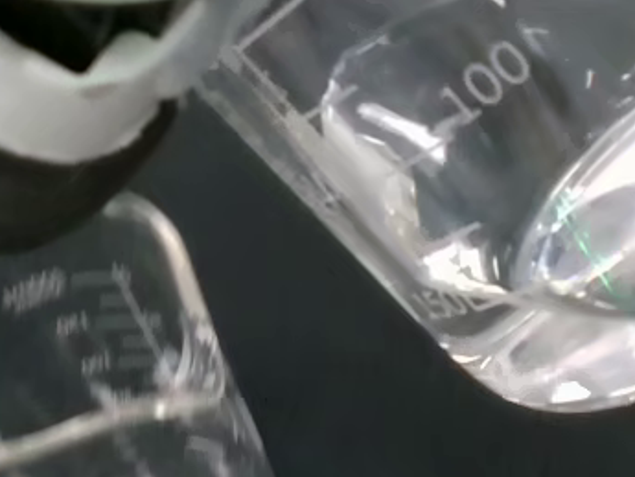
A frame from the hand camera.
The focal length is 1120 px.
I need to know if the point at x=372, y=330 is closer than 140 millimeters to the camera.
no
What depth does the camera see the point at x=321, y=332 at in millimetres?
about 330 millimeters
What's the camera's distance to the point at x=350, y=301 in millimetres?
about 336 millimeters
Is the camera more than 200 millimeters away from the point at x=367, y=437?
yes
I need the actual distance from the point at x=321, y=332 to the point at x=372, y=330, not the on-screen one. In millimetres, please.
about 15 millimeters
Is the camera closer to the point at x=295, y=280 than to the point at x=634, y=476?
no
